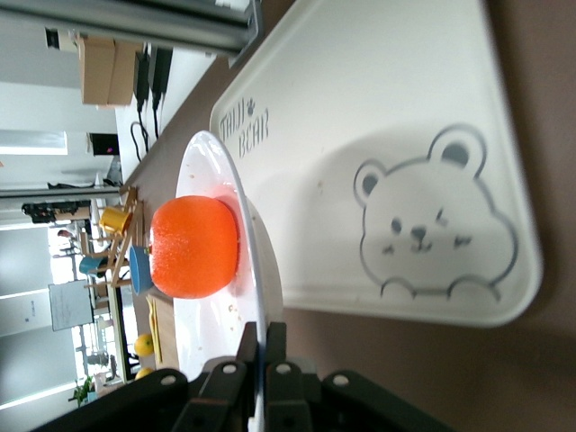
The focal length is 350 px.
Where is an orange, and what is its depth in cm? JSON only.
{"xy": [193, 229], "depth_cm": 21.1}
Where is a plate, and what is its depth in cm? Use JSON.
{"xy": [209, 323], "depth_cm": 24.9}
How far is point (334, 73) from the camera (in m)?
0.277
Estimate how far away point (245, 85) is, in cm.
40.6
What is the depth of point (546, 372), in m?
0.172
